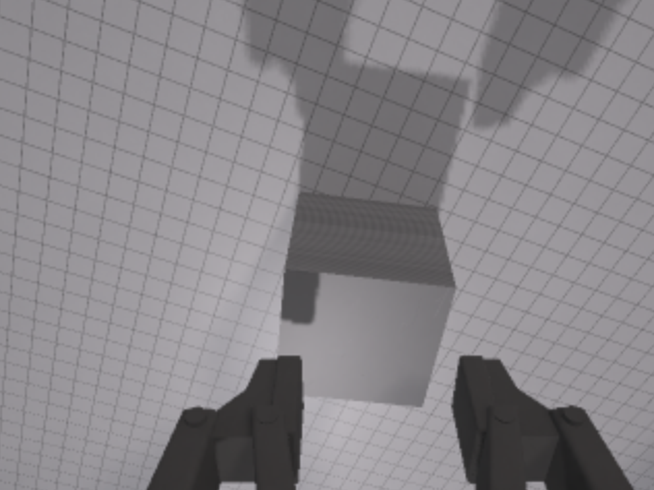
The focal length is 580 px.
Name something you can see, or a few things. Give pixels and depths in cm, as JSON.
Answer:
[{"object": "cube", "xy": [365, 298], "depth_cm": 15.0}]

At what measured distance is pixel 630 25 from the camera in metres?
0.154

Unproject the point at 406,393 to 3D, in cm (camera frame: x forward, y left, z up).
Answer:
(16.7, -2.3, -4.4)

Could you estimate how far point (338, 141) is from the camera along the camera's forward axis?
0.575 feet

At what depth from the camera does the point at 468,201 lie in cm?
18.3

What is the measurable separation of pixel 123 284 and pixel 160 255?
19mm

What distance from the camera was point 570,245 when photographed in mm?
190

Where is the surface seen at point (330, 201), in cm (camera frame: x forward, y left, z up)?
(18.1, -0.1, 1.3)

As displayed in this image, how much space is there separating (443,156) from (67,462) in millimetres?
211

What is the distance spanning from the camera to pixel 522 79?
16.3cm

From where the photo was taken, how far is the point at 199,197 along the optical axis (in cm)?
18.7

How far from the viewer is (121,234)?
0.196m

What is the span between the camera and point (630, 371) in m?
0.217
